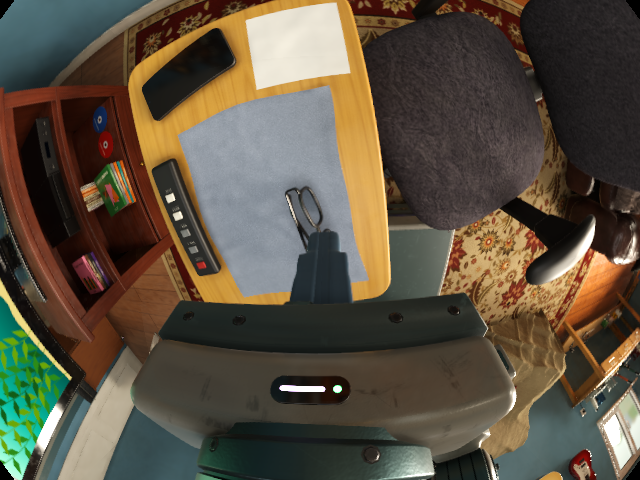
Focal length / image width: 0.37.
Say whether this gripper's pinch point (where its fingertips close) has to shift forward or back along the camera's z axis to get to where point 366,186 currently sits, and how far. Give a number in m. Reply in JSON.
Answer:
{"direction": "forward", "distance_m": 0.143}

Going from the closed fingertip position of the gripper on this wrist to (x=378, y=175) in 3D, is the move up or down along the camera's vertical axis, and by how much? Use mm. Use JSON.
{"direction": "up", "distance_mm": 89}

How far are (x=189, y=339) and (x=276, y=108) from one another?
28.2cm

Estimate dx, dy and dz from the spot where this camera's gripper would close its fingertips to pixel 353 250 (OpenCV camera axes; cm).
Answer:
(4.7, 1.3, 18.8)

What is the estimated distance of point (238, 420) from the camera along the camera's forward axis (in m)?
0.040

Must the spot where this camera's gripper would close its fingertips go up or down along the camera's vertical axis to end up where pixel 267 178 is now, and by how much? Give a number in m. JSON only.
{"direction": "up", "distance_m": 0.086}

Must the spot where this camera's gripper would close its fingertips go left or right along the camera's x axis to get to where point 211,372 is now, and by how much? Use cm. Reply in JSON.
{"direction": "left", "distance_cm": 3.3}

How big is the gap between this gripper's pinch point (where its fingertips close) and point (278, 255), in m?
0.209

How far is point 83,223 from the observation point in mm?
487

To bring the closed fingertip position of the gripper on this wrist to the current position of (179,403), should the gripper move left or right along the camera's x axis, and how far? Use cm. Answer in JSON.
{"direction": "left", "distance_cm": 3.9}

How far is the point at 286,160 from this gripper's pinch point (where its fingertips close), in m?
0.175

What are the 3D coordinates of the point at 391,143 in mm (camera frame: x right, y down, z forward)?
(141, -191, 422)

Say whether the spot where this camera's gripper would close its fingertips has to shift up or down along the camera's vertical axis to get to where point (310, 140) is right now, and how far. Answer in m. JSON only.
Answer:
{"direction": "up", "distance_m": 0.130}

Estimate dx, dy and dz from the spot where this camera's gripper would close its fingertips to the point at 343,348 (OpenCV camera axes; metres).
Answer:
(0.003, 0.027, -0.104)

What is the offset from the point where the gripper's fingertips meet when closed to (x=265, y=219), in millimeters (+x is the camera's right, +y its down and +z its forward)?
(-82, -33, 168)

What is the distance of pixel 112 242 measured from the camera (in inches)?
34.15

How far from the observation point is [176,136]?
0.275 m

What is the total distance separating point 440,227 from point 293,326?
1.756 ft

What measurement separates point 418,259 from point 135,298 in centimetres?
186.5

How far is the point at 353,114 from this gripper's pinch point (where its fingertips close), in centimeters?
19.3
